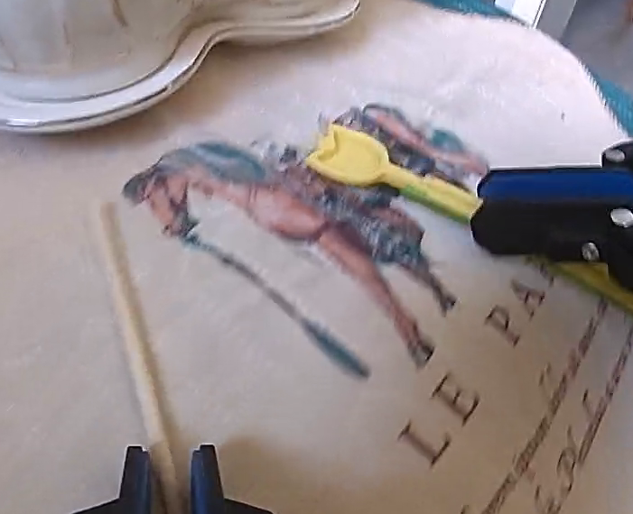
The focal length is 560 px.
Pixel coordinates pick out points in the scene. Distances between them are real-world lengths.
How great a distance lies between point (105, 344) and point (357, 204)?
93 mm

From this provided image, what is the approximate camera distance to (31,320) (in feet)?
0.444

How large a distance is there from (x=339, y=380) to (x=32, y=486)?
0.083m

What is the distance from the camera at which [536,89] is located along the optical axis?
0.844ft

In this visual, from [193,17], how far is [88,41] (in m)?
0.053

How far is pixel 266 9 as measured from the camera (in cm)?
20.4

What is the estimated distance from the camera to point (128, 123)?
18.6 cm

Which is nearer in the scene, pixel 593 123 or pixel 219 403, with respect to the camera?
pixel 219 403

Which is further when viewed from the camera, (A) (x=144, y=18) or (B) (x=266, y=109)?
(B) (x=266, y=109)

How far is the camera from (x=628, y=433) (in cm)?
15.4

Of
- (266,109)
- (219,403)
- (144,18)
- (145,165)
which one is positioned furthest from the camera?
(266,109)

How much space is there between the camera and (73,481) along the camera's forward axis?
0.113m

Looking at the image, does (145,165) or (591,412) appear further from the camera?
(145,165)

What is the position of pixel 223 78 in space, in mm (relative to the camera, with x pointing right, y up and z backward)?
(-34, 72, -211)

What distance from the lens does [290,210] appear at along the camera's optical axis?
0.177 meters

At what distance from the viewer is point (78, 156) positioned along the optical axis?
173mm

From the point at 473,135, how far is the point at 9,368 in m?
0.191

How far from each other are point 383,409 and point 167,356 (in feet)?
0.192

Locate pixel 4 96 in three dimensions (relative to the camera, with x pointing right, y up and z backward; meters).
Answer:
(-0.098, 0.057, -0.157)

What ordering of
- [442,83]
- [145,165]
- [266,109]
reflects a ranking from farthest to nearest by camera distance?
[442,83], [266,109], [145,165]

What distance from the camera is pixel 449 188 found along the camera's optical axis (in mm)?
191

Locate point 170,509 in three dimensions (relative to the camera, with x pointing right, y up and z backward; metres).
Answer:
(-0.032, -0.058, -0.115)

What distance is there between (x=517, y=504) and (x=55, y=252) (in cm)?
15.0
